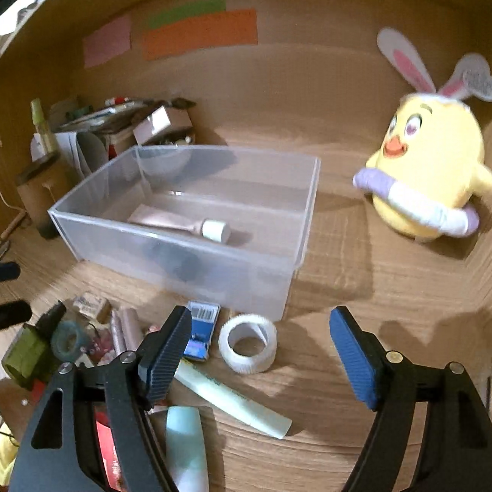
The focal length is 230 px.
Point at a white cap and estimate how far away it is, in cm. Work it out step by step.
Position in the image: (218, 231)
Edges: (202, 227), (229, 234)
Size in pixels = sqrt((229 - 202)^2 + (234 - 227)^2) = 28 px
Actual size ≈ 2.9 cm
Distance from the camera = focal length * actual size / size in pixels = 230 * 2.9 / 28 = 23.8 cm
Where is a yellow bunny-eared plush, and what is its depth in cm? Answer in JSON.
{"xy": [432, 149], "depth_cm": 16.2}
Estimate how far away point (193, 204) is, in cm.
29.6
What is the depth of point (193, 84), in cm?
30.1
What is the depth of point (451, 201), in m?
0.17
